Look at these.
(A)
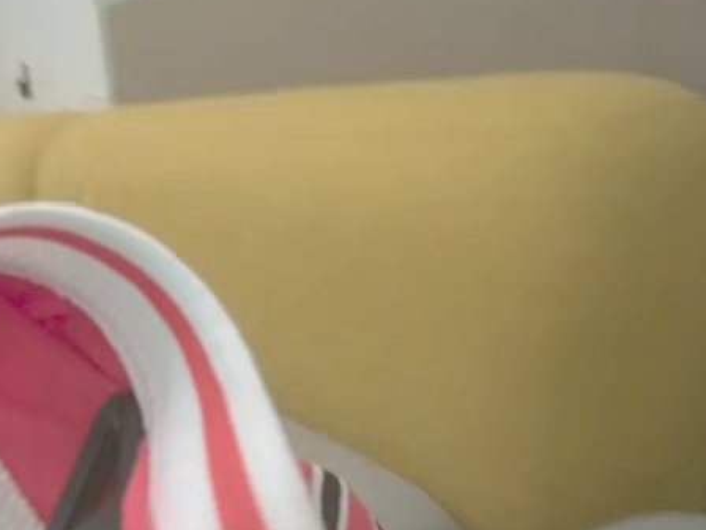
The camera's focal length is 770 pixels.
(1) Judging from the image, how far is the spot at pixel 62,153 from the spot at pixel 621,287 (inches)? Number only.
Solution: 40.4
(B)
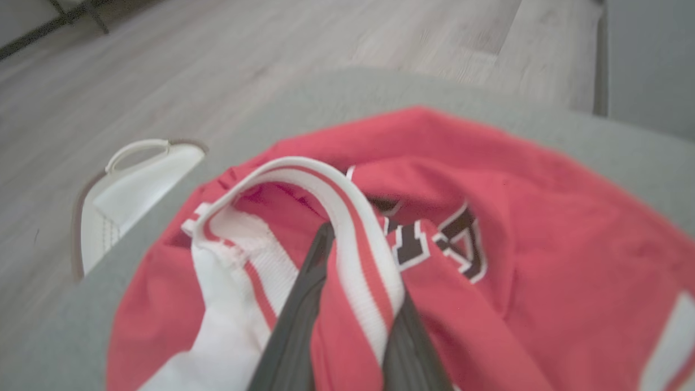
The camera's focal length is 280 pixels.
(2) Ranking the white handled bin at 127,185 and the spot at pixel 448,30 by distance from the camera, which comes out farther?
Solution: spot at pixel 448,30
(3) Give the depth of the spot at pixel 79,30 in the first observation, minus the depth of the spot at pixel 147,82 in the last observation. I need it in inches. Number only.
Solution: 31.4
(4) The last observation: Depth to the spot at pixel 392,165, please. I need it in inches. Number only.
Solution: 6.0
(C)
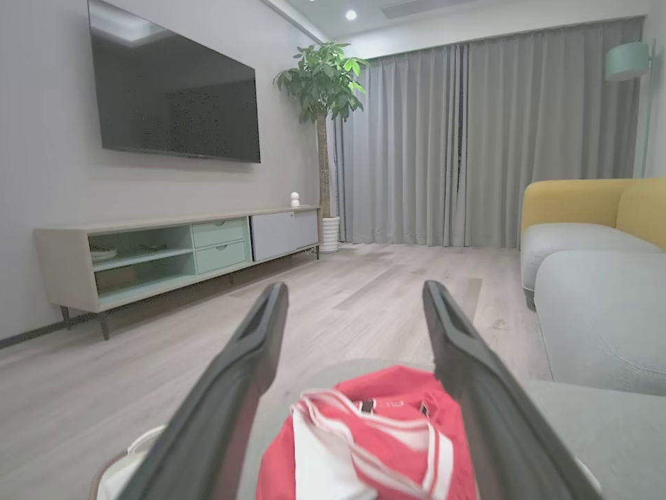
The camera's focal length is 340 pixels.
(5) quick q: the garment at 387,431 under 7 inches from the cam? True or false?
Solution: false
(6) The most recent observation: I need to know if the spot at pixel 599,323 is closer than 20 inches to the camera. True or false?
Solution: false
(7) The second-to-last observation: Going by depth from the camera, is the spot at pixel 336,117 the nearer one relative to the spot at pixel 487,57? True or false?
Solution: true
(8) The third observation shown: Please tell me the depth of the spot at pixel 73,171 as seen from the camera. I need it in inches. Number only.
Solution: 69.2
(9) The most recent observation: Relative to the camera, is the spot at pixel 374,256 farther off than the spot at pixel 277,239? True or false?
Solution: true
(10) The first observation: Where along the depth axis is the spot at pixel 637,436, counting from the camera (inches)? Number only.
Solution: 30.0
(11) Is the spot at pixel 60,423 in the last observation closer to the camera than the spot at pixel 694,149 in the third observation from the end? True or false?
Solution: false
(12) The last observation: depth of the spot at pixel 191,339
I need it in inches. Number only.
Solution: 60.9
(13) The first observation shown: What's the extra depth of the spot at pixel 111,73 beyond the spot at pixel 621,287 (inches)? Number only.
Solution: 41.7
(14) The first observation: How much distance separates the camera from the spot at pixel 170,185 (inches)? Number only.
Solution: 41.7
